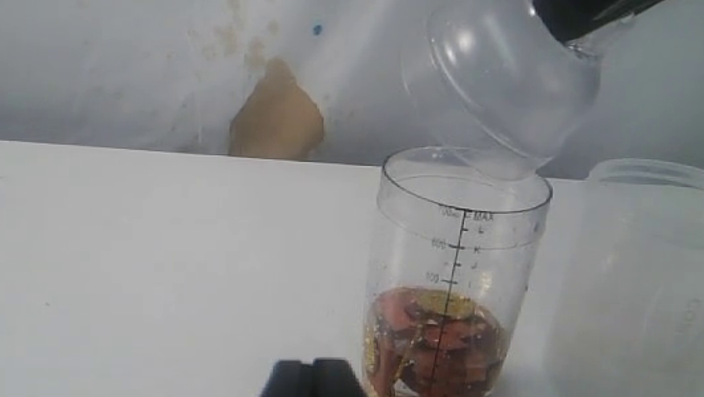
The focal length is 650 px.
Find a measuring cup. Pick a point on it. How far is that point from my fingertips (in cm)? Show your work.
Where the fingertips would meet: at (309, 396), depth: about 12.0 cm
Measuring cup: at (456, 231), depth: about 30.1 cm
Forward = object depth - fingertip depth = 30.1 - 12.0 = 18.1 cm
Right of the fingertips: about 7.1 cm
Down from the fingertips: about -2.8 cm
Total distance = sqrt(forward^2 + right^2 + down^2) = sqrt(18.1^2 + 7.1^2 + (-2.8)^2) = 19.6 cm
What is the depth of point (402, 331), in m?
0.342
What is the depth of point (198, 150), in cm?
78.3
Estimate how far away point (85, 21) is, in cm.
71.9
